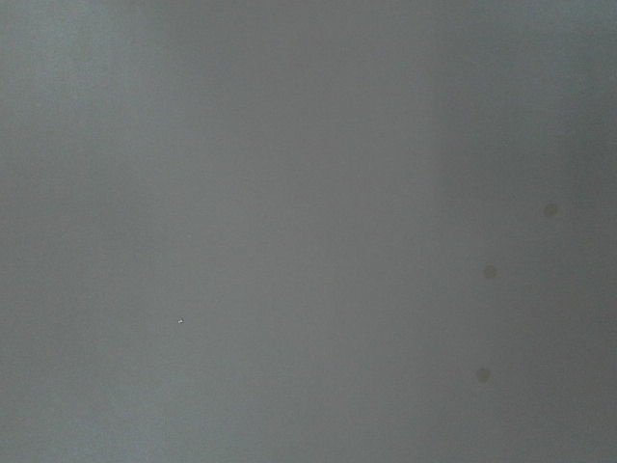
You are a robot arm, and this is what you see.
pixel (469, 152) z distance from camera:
0.344 m.
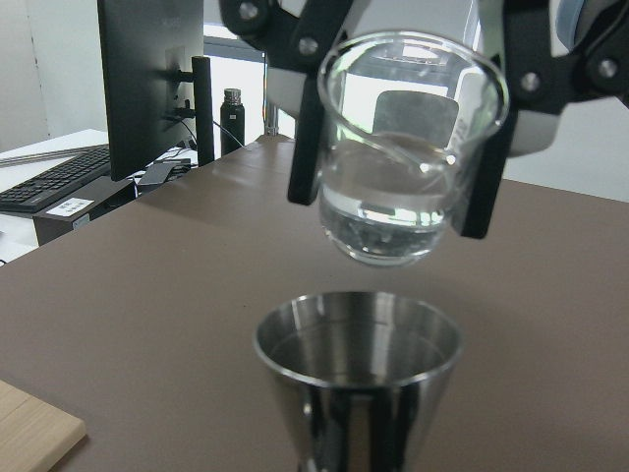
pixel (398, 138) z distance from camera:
0.123 m.
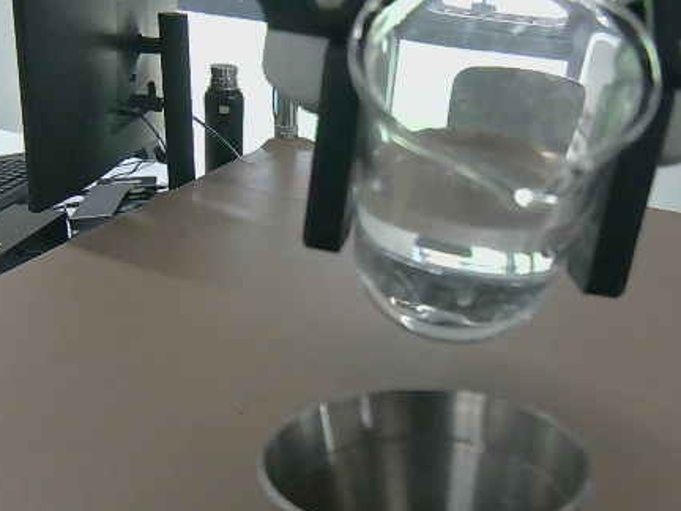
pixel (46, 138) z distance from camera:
0.865 m.
